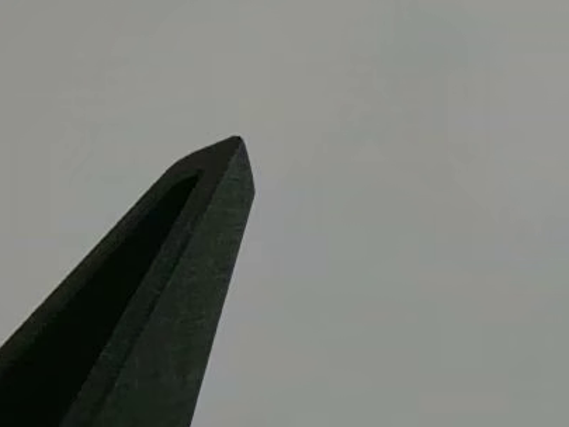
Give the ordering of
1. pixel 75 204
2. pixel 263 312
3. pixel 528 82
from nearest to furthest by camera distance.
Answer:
pixel 263 312
pixel 75 204
pixel 528 82

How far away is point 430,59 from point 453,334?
0.488ft

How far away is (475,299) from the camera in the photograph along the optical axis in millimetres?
253

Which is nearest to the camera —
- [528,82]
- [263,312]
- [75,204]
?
[263,312]

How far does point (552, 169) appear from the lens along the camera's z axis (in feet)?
0.967

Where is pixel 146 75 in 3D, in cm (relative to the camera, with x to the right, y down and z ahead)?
(-5.0, -5.3, 37.5)

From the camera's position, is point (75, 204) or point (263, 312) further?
point (75, 204)

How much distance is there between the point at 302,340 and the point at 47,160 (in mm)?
128

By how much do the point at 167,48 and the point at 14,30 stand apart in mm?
69

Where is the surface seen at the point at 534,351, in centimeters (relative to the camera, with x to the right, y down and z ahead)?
(6.6, 3.7, 23.4)

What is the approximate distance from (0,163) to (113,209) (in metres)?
0.052

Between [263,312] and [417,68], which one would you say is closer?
[263,312]

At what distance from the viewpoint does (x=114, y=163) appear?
1.078 feet

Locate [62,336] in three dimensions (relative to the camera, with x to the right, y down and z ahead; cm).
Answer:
(-1.9, 1.1, 9.1)

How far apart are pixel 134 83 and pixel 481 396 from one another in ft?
0.660

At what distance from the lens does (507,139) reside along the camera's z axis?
0.311m

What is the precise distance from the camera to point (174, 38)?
0.395 m

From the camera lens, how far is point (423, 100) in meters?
0.337

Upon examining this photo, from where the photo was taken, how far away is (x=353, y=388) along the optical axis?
0.771ft

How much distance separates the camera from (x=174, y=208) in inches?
4.28

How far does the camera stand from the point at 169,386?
0.314ft

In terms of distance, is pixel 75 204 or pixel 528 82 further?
pixel 528 82

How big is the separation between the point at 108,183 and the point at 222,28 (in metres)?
0.107
